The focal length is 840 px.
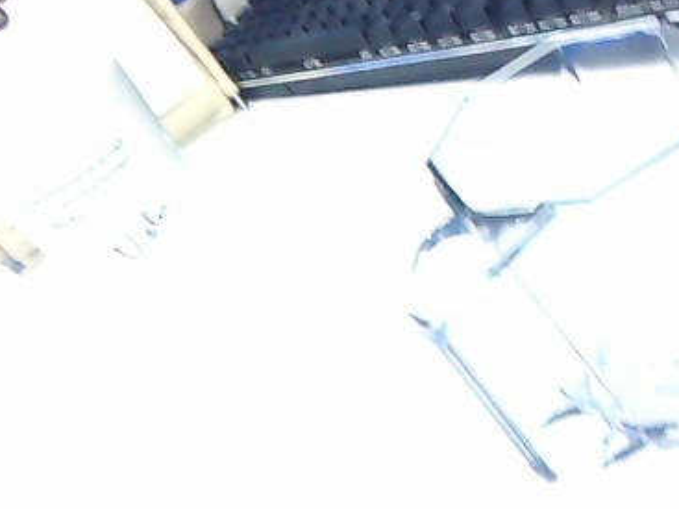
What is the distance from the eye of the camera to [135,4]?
1.910 ft

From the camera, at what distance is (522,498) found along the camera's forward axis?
10.04 inches

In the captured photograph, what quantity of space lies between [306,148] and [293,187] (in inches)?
1.56

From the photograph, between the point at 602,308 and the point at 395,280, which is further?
the point at 395,280

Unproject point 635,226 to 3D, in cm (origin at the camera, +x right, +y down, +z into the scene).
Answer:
(6.8, -0.6, 18.7)

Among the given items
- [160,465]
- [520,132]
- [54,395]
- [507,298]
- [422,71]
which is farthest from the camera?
[422,71]

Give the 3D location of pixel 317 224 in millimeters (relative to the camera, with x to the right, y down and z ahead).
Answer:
(-11, -15, 438)

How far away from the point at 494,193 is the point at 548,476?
7.9 centimetres

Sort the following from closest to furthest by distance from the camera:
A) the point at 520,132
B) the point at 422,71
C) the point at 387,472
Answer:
1. the point at 520,132
2. the point at 387,472
3. the point at 422,71

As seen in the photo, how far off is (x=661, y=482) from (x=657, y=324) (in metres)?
0.053

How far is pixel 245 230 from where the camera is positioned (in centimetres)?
47.1

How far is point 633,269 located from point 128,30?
466 millimetres

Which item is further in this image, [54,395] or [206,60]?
[206,60]

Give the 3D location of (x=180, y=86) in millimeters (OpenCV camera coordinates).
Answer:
(-109, -117, 592)

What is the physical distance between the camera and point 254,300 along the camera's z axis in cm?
41.3

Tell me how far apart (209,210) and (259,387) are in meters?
0.175

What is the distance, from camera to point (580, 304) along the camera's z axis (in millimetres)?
204

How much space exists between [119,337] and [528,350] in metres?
0.289

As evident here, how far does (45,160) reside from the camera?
0.366 meters

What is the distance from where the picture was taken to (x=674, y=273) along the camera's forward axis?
0.652 feet

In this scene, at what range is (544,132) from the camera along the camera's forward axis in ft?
0.810

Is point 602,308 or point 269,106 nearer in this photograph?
point 602,308

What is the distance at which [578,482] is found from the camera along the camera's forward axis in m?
0.248
